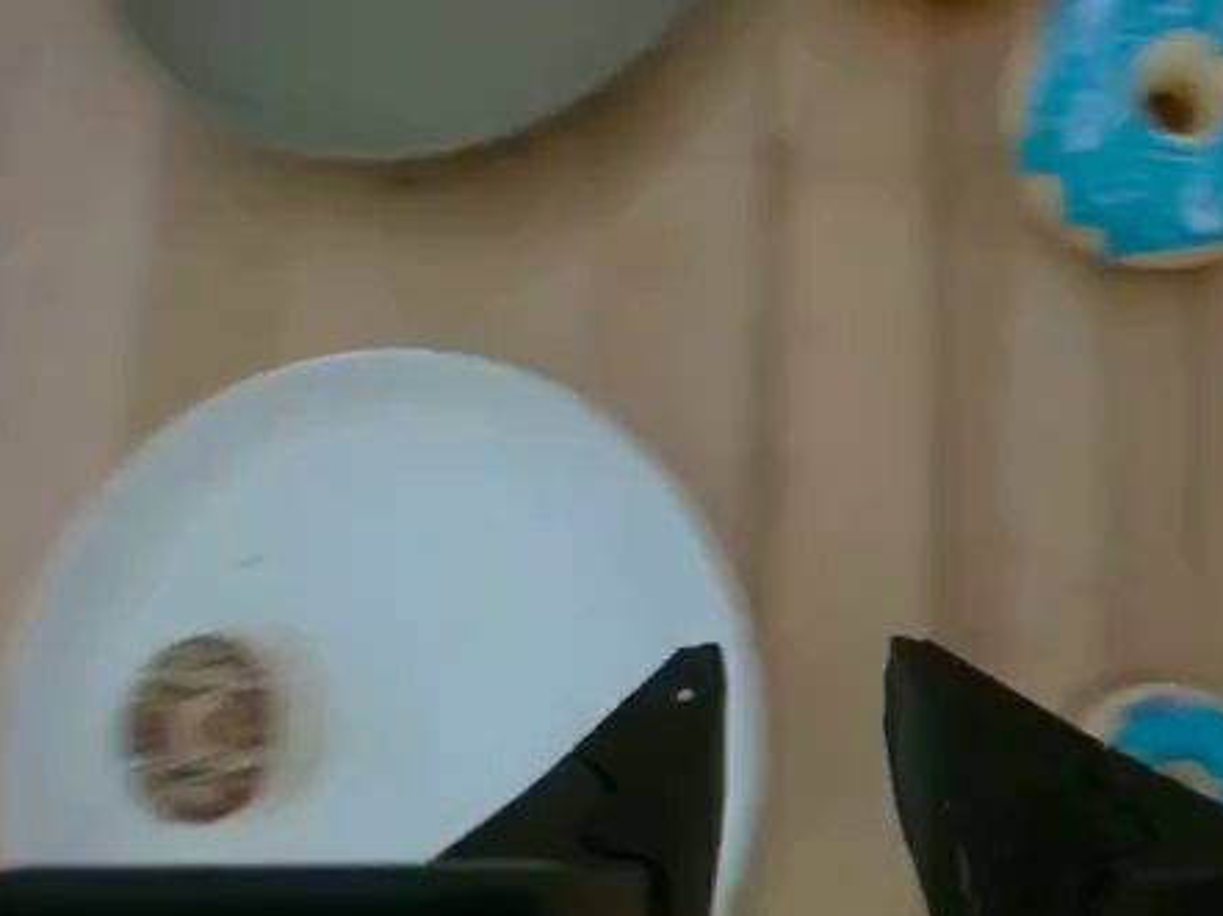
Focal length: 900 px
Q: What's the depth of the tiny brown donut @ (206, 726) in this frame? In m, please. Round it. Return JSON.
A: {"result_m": 0.23}
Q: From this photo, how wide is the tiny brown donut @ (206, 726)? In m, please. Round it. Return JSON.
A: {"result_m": 0.04}
